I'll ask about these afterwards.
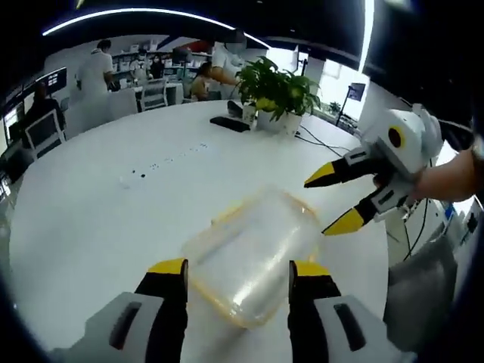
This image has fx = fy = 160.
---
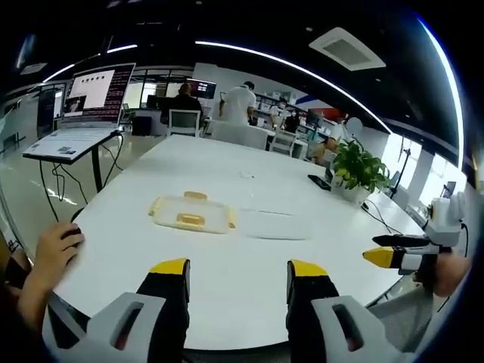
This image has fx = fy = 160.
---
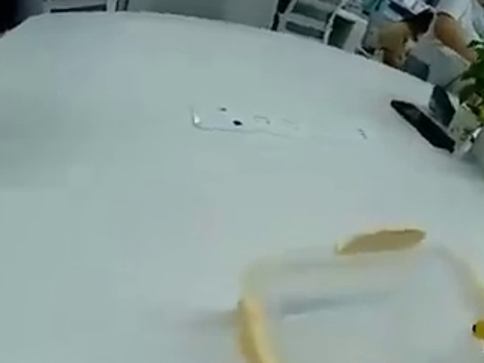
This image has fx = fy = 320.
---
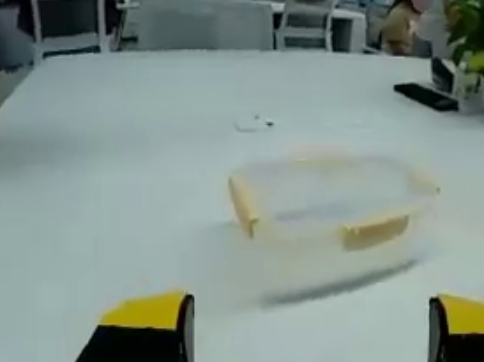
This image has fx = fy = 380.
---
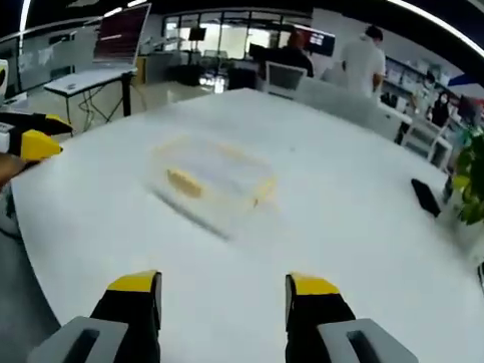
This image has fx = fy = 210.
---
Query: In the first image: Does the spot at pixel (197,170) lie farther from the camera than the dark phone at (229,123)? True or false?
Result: false
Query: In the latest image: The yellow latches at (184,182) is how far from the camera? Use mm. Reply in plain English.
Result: The yellow latches at (184,182) lies at roughly 269 millimetres from the camera.
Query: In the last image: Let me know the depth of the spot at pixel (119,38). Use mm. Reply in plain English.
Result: From the lens, the spot at pixel (119,38) is about 550 millimetres away.
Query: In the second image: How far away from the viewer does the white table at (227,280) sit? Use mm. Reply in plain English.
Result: The estimated depth of the white table at (227,280) from the camera is 240 millimetres.
